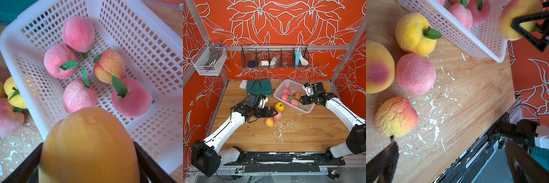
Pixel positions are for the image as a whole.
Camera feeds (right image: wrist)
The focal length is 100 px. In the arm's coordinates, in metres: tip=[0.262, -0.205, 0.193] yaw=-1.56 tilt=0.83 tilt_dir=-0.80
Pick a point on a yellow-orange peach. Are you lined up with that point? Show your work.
Yellow-orange peach: at (513, 20)
Going straight down, the gripper lands at: (410, 122)
Offset right in the picture ≈ 0.171 m
Offset up in the picture ≈ 0.190 m
Picture right, in the arm's axes = (cos(yaw), sin(yaw)) = (cos(-1.56), sin(-1.56)) = (0.011, -1.000)
Picture up, in the arm's axes = (-sin(yaw), cos(yaw)) = (1.000, 0.011)
Move = offset right · picture right + offset up · picture up = 0.171 · (0.011, -1.000) + 0.190 · (1.000, 0.011) = (0.192, -0.169) m
Target = tip + move = (0.262, -0.205) + (0.192, -0.169) = (0.454, -0.374) m
Distance to move = √(0.192² + (-0.169)²) = 0.256 m
Lined up (within 0.02 m)? 0.256 ≥ 0.02, so no
